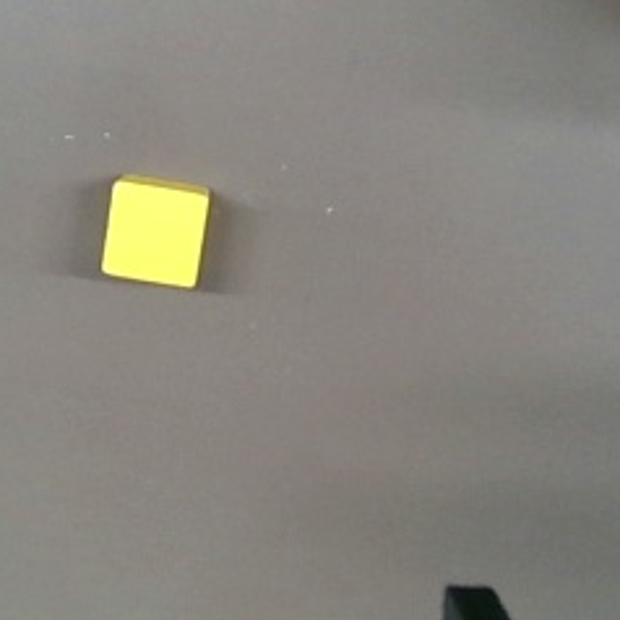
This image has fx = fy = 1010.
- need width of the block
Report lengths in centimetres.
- about 5.2 centimetres
